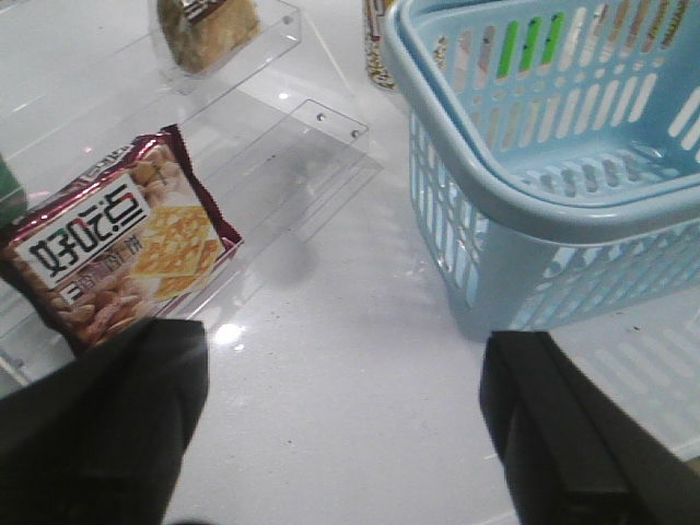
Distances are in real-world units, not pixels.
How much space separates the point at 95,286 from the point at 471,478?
0.909 ft

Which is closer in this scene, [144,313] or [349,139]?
[144,313]

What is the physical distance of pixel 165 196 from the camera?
15.00 inches

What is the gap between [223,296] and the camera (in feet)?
1.444

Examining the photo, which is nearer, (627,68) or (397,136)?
(627,68)

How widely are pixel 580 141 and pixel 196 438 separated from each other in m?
0.424

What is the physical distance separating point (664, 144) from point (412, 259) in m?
0.272

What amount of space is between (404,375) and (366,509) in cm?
9.3

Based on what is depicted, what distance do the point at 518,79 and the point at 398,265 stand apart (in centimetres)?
18.2

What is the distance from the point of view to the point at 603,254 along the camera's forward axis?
1.047 ft

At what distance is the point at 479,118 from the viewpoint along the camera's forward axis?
46.0 cm

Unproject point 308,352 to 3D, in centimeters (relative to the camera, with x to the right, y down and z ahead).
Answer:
(-3.2, 8.7, 40.8)

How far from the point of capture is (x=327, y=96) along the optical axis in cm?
60.2

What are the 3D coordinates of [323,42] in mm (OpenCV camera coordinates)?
(-34, -243, 669)

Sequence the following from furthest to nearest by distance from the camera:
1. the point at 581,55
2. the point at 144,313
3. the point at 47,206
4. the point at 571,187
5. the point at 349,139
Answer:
the point at 349,139, the point at 571,187, the point at 581,55, the point at 144,313, the point at 47,206

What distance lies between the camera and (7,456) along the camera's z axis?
0.064m

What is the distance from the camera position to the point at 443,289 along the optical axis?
44.0 cm

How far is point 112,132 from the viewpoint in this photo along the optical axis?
0.569 meters

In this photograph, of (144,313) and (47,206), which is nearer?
(47,206)

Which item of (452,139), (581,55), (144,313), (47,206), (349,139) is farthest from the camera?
(349,139)

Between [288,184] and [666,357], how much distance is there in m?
0.347

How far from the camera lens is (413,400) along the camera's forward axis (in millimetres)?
383

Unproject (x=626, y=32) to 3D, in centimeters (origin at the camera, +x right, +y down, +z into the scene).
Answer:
(22.3, -16.7, 43.9)
